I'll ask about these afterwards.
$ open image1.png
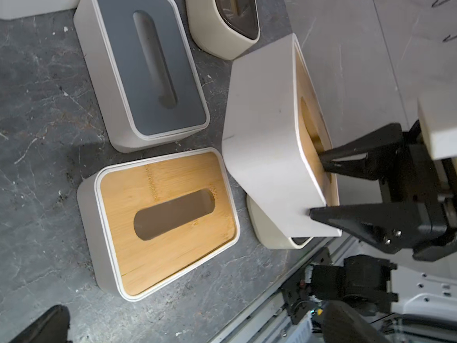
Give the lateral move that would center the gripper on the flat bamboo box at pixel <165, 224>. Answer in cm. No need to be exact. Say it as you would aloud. left: three centimetres
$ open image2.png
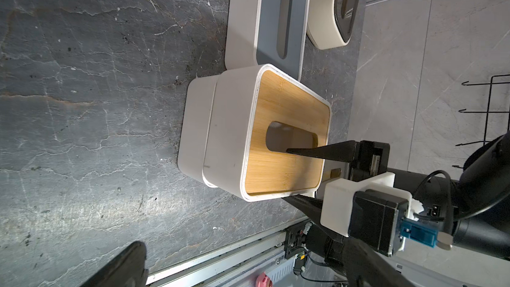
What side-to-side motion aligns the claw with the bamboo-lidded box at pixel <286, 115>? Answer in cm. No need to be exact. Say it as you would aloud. right: four centimetres
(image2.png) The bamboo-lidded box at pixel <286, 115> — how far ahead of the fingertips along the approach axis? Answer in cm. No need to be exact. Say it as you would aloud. fourteen centimetres
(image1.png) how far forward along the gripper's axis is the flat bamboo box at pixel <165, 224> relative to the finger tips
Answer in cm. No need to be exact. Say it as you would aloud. seventeen centimetres
